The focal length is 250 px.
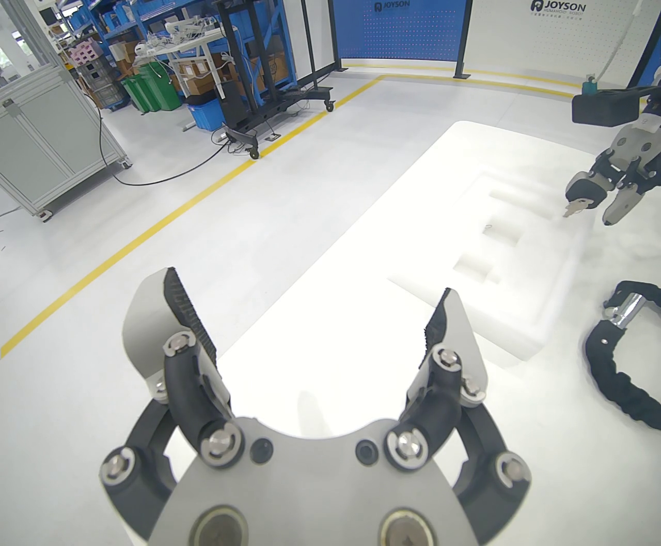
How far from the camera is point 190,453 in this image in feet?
0.897

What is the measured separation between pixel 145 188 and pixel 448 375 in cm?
247.8

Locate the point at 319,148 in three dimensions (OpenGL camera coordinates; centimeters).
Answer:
(3.2, 101.1, -191.7)

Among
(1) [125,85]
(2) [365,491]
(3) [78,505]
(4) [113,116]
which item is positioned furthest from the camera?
(4) [113,116]

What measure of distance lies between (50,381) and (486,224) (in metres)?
1.719

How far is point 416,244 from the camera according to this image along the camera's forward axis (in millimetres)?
355

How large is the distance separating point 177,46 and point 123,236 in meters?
1.442

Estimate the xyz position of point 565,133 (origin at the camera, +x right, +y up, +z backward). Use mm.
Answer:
(1755, 1014, -1582)

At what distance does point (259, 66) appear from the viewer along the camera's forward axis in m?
2.343

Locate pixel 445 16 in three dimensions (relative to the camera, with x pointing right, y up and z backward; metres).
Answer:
(1.243, 2.498, -2.155)

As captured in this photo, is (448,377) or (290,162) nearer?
(448,377)

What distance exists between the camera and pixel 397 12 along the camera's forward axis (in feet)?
7.738

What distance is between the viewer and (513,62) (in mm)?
2115

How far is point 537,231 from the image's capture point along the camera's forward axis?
1.160 ft

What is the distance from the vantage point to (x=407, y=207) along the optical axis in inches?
18.23

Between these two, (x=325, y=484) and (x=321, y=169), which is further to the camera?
(x=321, y=169)

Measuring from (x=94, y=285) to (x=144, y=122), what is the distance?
2.919 meters

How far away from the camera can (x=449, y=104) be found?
209.1 cm

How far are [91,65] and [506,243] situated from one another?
5.760 metres

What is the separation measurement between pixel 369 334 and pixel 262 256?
1037 mm

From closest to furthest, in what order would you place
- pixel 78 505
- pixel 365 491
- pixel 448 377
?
1. pixel 365 491
2. pixel 448 377
3. pixel 78 505

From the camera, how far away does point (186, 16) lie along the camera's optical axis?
1945 millimetres
